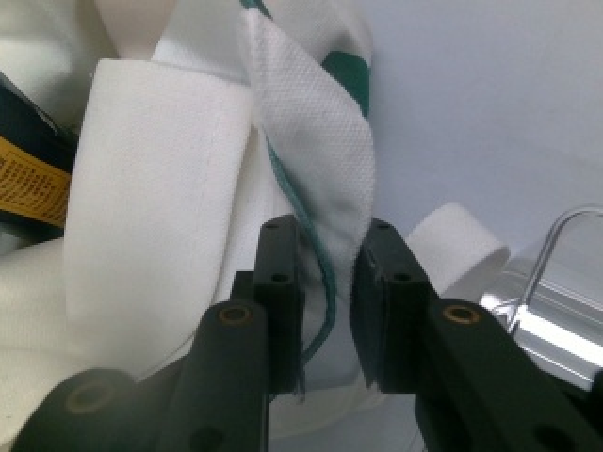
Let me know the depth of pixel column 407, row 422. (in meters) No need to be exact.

Estimated at 0.17 meters.

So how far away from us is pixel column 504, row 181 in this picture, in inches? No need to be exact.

Roughly 8 inches from the viewpoint.

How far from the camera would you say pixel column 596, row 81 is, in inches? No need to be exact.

I'd estimate 8 inches.

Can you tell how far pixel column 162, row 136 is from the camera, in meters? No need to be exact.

About 0.13 meters from the camera.

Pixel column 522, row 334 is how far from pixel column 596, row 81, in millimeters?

They're about 129 millimeters apart.

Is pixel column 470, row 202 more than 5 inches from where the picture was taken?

yes

